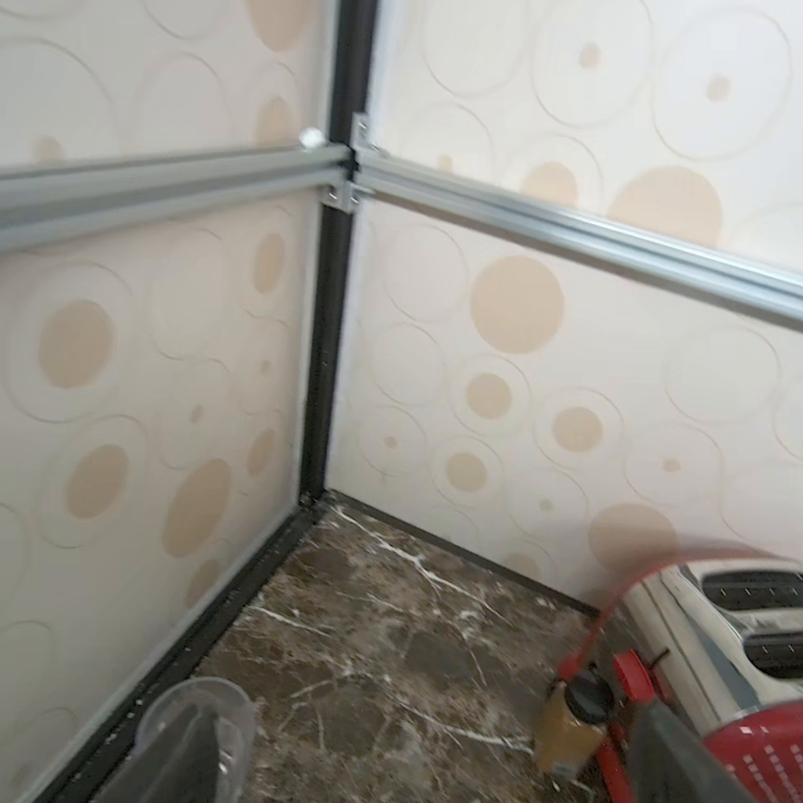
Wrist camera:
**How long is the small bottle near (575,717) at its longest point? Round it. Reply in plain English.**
In real life, the small bottle near (575,717) is about 11cm long.

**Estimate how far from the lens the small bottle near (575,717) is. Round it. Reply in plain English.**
The camera's distance to the small bottle near (575,717) comes out to 48cm.

